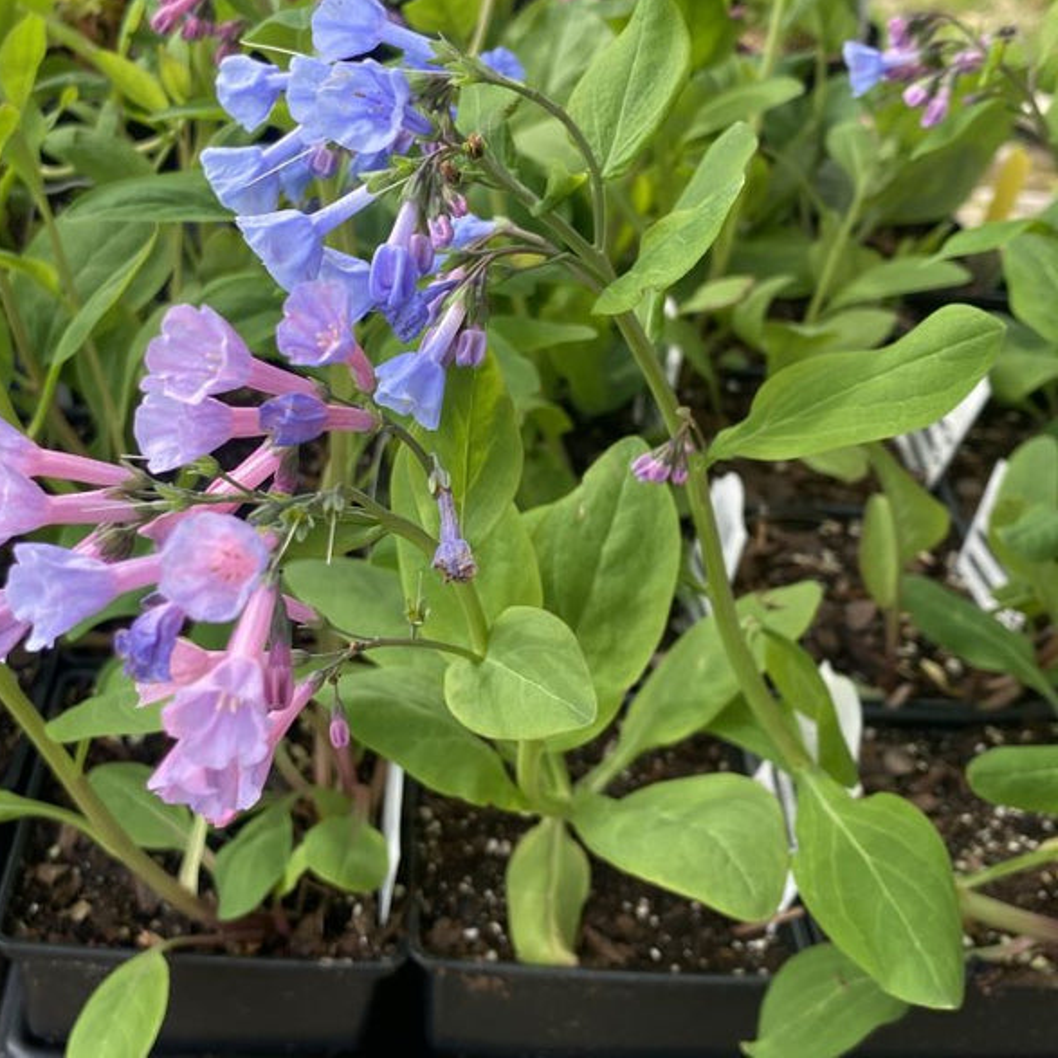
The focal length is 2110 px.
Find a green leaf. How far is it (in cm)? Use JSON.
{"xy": [867, 392], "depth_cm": 49.6}
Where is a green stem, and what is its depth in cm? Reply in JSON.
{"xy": [705, 530], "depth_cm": 52.3}
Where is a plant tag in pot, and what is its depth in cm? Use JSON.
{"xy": [983, 557], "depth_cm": 73.7}
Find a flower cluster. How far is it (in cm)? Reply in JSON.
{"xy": [361, 145], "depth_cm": 44.5}
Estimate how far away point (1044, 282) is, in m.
0.598
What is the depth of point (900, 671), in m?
0.728
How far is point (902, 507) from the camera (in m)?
0.709
